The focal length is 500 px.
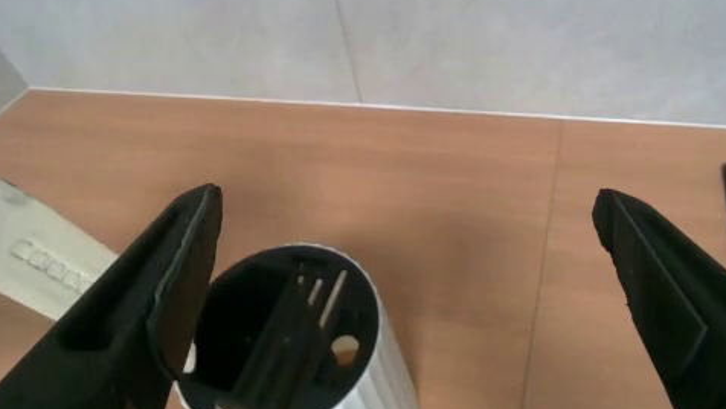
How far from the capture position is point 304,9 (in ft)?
2.486

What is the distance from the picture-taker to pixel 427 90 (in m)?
0.797

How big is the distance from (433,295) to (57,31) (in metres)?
0.897

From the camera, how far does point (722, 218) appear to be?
58.3 centimetres

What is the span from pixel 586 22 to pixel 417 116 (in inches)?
11.10

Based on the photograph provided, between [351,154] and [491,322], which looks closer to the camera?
[491,322]

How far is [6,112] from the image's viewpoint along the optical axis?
107.6 cm

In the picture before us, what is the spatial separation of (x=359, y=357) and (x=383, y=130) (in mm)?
543

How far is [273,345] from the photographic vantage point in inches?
13.27

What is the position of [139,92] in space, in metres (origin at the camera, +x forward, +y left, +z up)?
(1.035, 0.459, 0.231)

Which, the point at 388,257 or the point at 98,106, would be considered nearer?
the point at 388,257

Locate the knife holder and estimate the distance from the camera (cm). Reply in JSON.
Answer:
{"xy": [345, 397], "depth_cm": 30.6}

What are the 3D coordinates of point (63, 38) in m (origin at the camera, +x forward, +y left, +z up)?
(0.987, 0.586, 0.324)

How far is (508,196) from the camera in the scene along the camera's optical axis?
0.674 meters

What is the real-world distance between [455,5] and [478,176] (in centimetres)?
23.5

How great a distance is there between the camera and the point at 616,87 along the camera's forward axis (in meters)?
0.687

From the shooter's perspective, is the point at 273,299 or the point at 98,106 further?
the point at 98,106

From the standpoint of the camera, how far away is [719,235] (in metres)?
0.570
